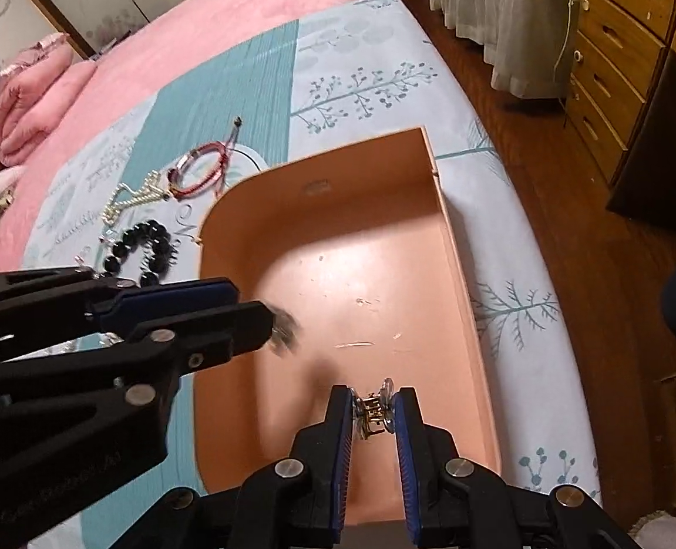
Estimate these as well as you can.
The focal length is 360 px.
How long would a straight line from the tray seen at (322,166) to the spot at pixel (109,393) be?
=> 16.1 cm
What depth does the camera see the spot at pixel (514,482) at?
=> 13.2 cm
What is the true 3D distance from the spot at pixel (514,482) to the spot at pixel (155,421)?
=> 15.2 cm
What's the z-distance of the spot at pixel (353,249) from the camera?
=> 21.2 cm
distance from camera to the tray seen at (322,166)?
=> 19.6 cm
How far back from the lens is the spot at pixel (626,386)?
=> 61.5 cm
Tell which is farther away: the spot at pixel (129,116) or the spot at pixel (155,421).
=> the spot at pixel (129,116)
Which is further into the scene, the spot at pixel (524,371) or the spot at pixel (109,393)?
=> the spot at pixel (524,371)
